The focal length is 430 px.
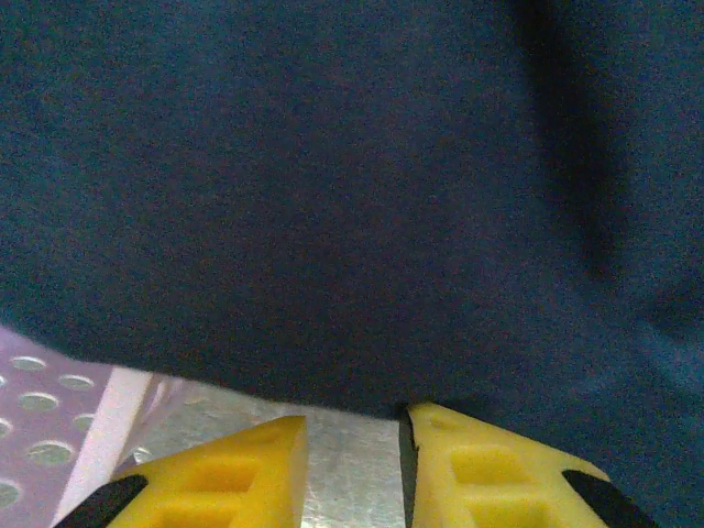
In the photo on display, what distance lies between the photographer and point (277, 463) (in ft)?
0.221

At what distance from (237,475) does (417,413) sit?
3.6 cm

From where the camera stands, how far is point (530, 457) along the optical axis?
6.7cm

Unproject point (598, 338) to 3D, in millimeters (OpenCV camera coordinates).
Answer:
(60, 17, 102)

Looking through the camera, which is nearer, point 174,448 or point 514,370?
point 514,370

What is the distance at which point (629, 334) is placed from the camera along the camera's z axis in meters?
0.102

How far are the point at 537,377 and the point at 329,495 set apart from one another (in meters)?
0.084

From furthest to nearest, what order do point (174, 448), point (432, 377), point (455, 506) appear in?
point (174, 448) > point (432, 377) > point (455, 506)

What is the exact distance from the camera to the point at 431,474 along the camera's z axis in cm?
6.4

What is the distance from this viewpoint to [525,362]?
103 millimetres

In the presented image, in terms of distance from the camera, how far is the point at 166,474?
2.55 inches

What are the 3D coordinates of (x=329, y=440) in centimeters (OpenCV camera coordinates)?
(-0.6, 5.9, 14.5)

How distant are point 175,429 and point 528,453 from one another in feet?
0.387

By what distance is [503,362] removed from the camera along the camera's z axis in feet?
0.338

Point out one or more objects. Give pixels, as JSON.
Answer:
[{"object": "navy cloth", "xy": [352, 187]}]

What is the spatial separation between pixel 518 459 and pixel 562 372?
1.74 inches

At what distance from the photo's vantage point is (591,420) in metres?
0.107
